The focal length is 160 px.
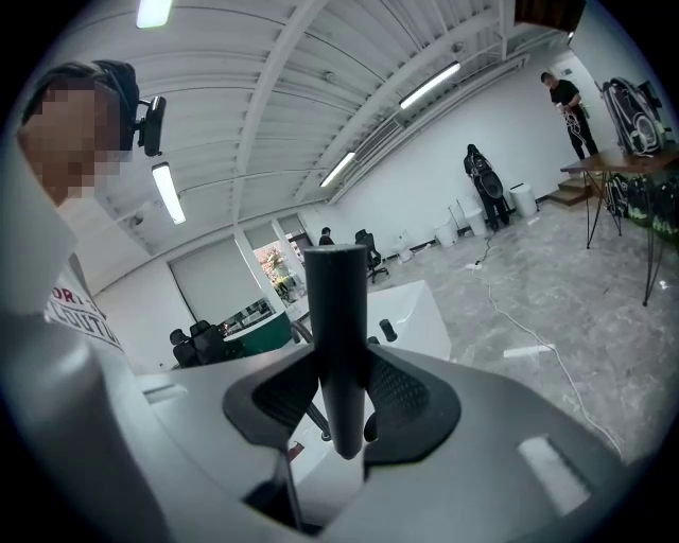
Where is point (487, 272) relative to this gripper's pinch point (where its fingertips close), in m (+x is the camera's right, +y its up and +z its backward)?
(1.596, -0.011, -1.304)

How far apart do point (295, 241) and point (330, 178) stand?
72.30 inches

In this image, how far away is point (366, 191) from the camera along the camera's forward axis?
13.677ft

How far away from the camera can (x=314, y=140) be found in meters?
2.33

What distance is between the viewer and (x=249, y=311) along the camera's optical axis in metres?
3.18

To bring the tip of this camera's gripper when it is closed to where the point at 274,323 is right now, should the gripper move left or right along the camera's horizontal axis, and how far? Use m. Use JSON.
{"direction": "left", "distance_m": 1.248}

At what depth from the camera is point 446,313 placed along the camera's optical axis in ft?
4.27

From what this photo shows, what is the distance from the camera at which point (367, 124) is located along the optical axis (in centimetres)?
244.4

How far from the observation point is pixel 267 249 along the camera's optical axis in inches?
142.94

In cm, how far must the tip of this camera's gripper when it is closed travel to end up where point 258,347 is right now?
296.9

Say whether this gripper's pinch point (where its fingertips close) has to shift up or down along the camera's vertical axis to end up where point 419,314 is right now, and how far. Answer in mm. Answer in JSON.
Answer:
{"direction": "down", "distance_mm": 184}

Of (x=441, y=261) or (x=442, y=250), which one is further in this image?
(x=442, y=250)

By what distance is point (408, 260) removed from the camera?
3554 millimetres

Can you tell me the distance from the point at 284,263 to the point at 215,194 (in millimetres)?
2162

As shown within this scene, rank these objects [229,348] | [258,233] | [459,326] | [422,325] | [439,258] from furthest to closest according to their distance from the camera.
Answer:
[258,233] → [439,258] → [229,348] → [459,326] → [422,325]

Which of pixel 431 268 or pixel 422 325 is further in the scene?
pixel 431 268

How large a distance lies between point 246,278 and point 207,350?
1.77 meters

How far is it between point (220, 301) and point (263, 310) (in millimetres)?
972

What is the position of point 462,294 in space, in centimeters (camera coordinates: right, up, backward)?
(120.0, -28.6, -139.1)

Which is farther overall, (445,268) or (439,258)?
(439,258)

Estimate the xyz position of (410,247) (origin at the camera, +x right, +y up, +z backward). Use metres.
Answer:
(1.762, 0.497, -4.045)

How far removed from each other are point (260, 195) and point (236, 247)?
4.221 ft

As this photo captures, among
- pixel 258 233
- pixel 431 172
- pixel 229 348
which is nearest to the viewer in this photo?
pixel 229 348

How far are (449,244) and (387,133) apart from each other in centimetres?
257.6

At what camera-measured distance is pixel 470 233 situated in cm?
268.0

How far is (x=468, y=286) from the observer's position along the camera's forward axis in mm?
1429

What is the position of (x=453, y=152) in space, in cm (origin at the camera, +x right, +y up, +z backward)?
(226.7, 236.4, -248.2)
